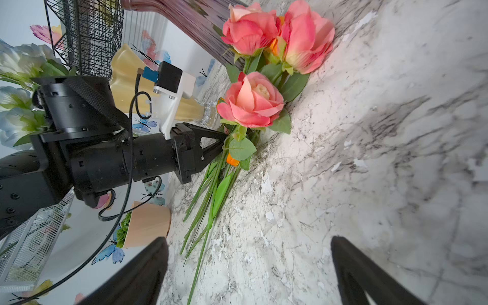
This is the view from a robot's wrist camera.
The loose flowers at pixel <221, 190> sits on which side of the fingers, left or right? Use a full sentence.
To reach the loose flowers at pixel <221, 190>, the hand has to go left.
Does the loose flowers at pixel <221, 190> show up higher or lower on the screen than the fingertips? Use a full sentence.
In the image, the loose flowers at pixel <221, 190> appears higher than the fingertips.
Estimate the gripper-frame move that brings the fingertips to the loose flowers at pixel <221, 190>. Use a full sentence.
The hand-frame displacement from the fingertips to the loose flowers at pixel <221, 190> is 4.5 centimetres to the left, 10.7 centimetres down and 18.1 centimetres forward.
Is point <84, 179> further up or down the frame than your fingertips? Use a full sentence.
Point <84, 179> is further up in the frame.
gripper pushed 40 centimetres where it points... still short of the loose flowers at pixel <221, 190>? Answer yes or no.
No
